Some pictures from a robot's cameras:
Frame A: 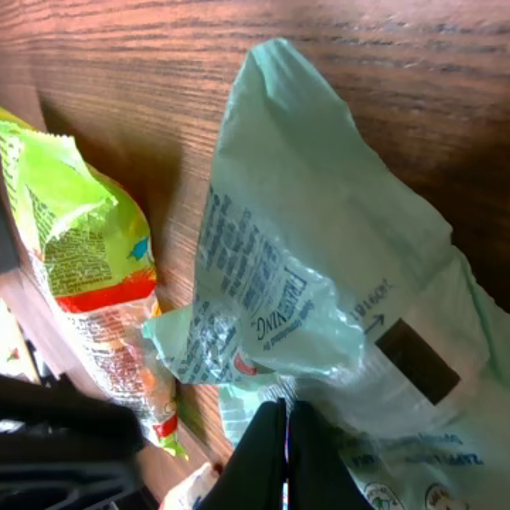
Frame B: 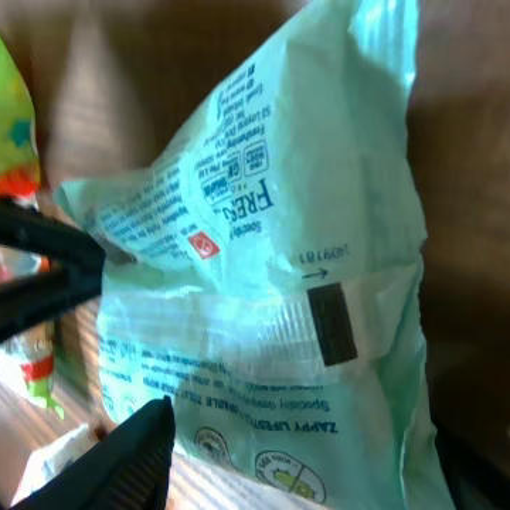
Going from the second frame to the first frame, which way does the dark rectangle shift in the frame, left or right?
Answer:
right
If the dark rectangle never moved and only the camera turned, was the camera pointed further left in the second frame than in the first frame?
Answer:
no
